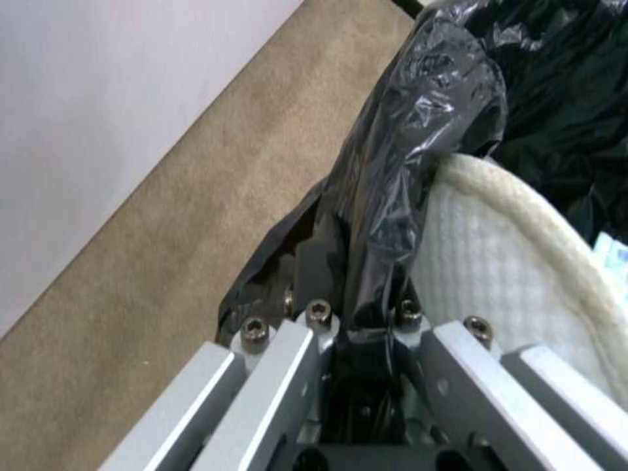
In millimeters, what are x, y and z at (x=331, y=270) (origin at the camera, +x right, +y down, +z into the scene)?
(6, 9, 110)

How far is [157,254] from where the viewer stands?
52.6 cm

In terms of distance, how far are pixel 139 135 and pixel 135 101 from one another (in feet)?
0.18

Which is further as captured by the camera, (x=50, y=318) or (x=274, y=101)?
(x=274, y=101)

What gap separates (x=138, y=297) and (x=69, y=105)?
0.753 ft

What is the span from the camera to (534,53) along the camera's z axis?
0.15 metres

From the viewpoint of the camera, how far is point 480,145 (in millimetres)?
122

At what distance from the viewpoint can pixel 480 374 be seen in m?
0.07

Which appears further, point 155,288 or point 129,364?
point 155,288

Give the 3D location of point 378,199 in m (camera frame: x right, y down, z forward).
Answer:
(0.020, -0.008, 0.101)

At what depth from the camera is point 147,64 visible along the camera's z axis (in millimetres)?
434

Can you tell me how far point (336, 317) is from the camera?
0.10 m

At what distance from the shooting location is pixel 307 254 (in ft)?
0.37

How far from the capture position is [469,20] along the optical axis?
13.9 cm

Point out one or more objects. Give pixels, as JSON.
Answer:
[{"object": "slipper", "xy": [510, 261]}]

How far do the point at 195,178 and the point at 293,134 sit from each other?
242mm

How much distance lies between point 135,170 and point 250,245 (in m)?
0.21

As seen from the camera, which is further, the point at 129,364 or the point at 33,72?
the point at 129,364
